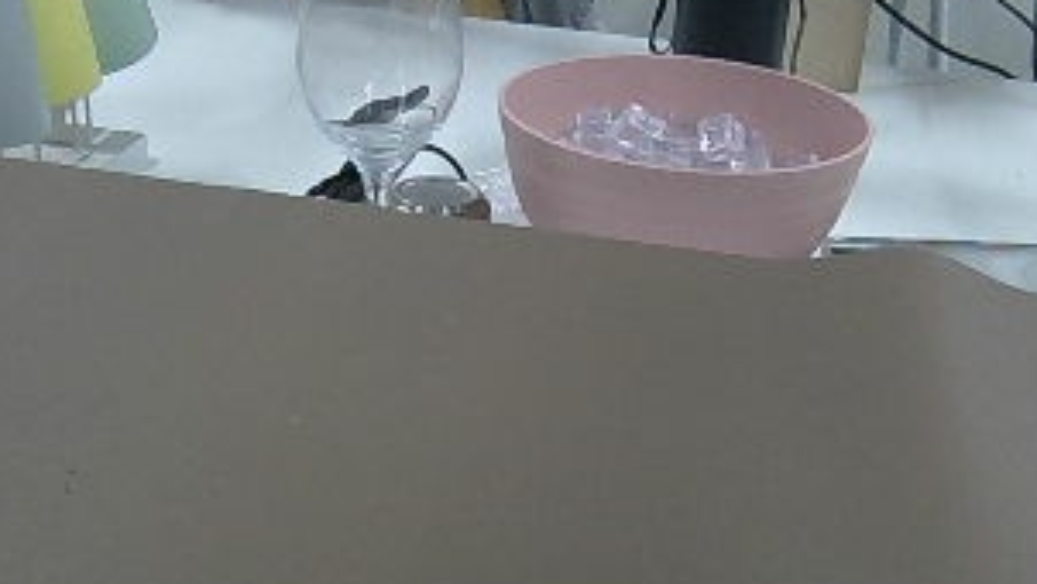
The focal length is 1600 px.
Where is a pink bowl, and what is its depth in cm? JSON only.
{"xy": [750, 214], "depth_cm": 76.6}
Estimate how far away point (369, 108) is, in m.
0.714
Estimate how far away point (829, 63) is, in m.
1.200
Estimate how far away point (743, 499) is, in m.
0.479
